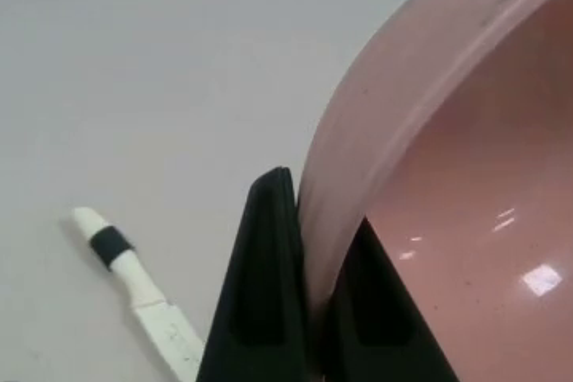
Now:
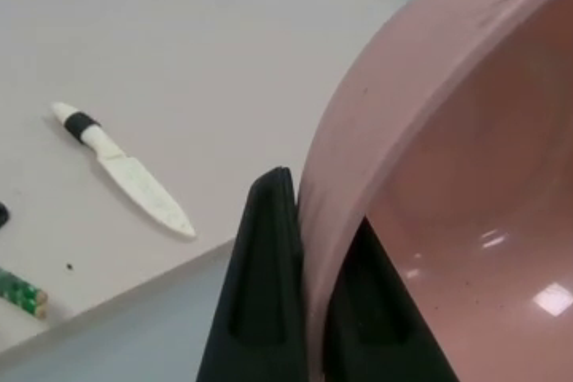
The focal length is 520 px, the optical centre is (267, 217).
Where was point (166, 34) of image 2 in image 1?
[203, 78]
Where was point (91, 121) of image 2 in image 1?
[125, 244]
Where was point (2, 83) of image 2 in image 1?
[9, 154]
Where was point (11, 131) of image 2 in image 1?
[23, 241]
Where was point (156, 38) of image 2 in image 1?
[192, 86]
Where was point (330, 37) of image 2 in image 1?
hidden
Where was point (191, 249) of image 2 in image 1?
out of view
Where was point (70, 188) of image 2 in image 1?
[98, 350]
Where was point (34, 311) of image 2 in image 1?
out of view
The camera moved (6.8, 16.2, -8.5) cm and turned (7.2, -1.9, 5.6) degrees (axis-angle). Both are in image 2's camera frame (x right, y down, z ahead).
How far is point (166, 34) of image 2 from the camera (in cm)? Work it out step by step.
Match in image 1: (203, 78)
Lens distortion: small
Corrected for the turn = (203, 78) rotated by (-7.2, 1.9, -5.6) degrees = (212, 152)
Shift in y = 152 - 34 = 118 px
Pixels from centre = 152 - 217 = -65 px
Depth = (focal length * move down - pixels from centre * move ahead) / shift = (520 * 16.2 - (-65) * (-8.5)) / 118 = (8424 - 552.5) / 118 = 7871.5 / 118 = 66.7 cm
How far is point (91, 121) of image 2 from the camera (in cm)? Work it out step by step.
Match in image 1: (125, 244)
Lens distortion: small
Corrected for the turn = (125, 244) rotated by (-7.2, 1.9, -5.6) degrees = (148, 323)
Shift in y = 323 - 121 = 202 px
Pixels from centre = 323 - 217 = 106 px
Depth = (focal length * move down - pixels from centre * move ahead) / shift = (520 * 16.2 - 106 * (-8.5)) / 202 = (8424 - (-901)) / 202 = 9325 / 202 = 46.2 cm
